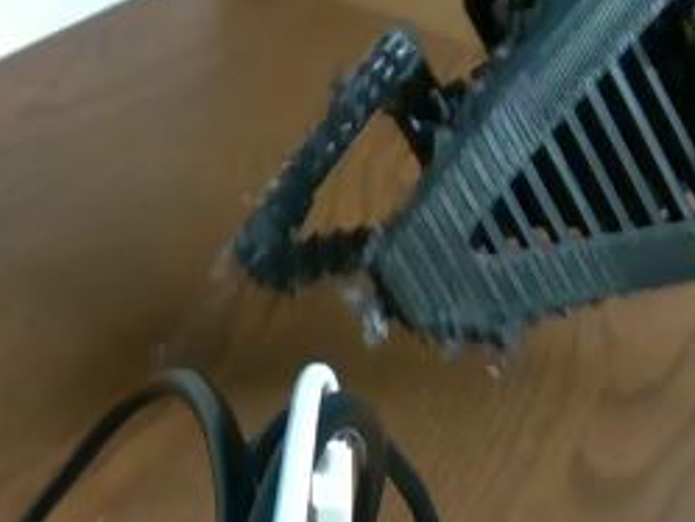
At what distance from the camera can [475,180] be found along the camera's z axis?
0.461ft

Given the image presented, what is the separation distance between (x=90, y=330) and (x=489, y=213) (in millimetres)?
416

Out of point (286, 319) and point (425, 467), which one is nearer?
point (425, 467)

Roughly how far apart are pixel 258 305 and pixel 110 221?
122 millimetres

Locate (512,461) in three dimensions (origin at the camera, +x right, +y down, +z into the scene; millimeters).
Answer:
(89, 111, 511)

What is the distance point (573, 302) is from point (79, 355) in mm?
404

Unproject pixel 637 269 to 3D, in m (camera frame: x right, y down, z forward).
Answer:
(0.044, 0.001, 0.147)

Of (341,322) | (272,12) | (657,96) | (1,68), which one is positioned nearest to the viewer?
(657,96)

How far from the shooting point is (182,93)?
754 mm

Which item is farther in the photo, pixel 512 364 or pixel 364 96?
pixel 512 364

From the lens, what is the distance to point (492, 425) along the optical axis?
52.9 cm

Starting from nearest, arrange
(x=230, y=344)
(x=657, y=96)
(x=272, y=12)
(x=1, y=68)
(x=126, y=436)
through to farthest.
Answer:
(x=657, y=96)
(x=126, y=436)
(x=230, y=344)
(x=1, y=68)
(x=272, y=12)

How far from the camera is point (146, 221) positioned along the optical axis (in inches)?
23.95

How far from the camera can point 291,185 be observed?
0.778ft

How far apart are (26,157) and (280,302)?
0.225 meters

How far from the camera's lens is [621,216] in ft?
0.486

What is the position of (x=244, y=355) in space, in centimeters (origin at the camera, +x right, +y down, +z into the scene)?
(-6.2, 5.6, 53.0)

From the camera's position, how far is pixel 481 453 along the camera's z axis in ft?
1.677

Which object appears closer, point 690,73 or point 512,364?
point 690,73

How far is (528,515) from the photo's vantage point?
1.591 feet

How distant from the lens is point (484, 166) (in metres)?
0.140

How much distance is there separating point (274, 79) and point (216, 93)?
6.3 centimetres
